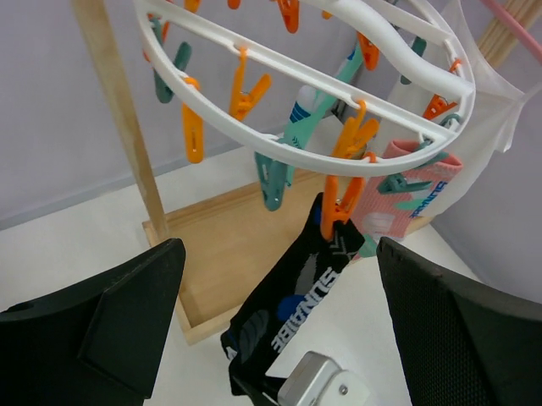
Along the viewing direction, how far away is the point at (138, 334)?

roughly 4.1 inches

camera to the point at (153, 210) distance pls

roughly 14.2 inches

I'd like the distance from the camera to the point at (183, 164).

roughly 30.3 inches

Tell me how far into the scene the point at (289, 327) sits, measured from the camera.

roughly 11.7 inches

